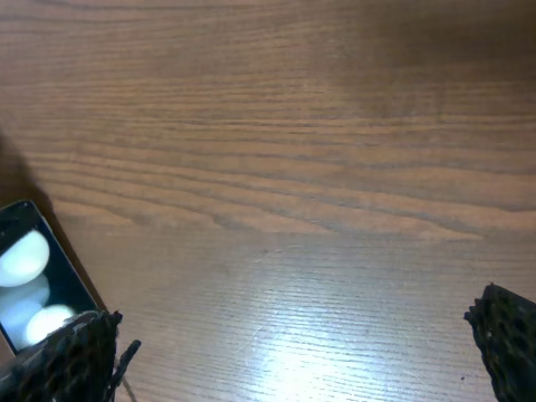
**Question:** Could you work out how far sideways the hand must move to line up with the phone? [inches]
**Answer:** left 9.3

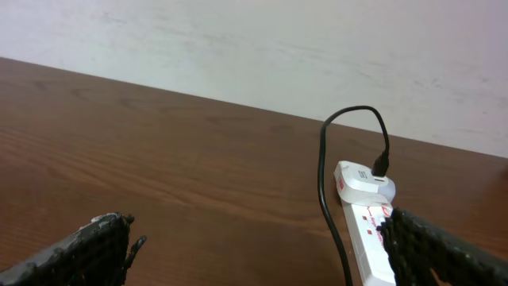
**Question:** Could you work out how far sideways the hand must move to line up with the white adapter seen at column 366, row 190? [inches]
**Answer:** right 5.7

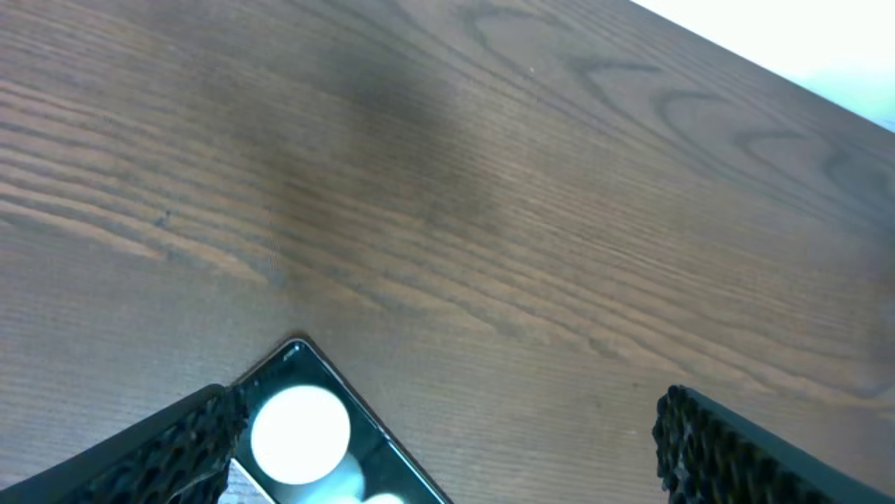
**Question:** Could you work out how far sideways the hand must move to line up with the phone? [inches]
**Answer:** left 3.0

